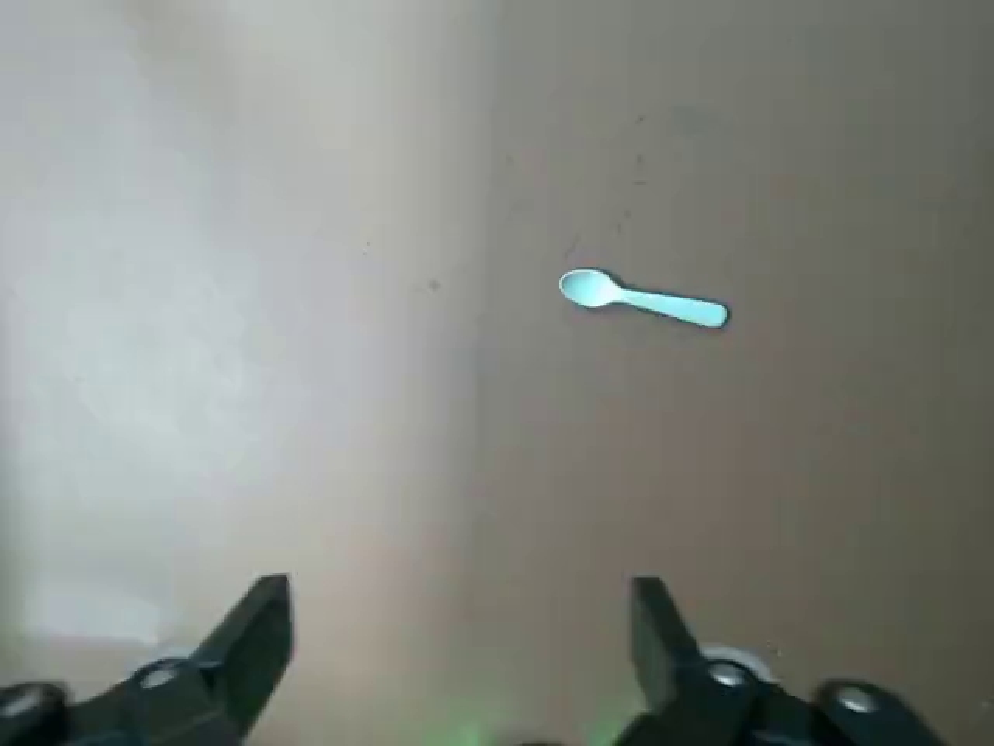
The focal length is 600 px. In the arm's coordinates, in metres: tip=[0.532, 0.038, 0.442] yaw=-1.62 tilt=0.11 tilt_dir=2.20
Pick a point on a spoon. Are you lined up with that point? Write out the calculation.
Spoon: pixel (592, 288)
Spot straight below the gripper: (528, 351)
Offset right in the image ≈ 0.059 m
Offset up in the image ≈ 0.060 m
Image right, in the arm's axes = (cos(yaw), sin(yaw)) = (cos(-1.62), sin(-1.62)) = (-0.049, -0.999)
Image up, in the arm's axes = (-sin(yaw), cos(yaw)) = (0.999, -0.049)
Move = offset right × image right + offset up × image up = 0.059 × (-0.049, -0.999) + 0.060 × (0.999, -0.049) = (0.057, -0.062) m
Target = tip + move = (0.532, 0.038) + (0.057, -0.062) = (0.589, -0.024) m
Distance to move = √(0.057² + (-0.062)²) = 0.084 m
Lined up (within 0.02 m)? 0.084 ≥ 0.02, so no
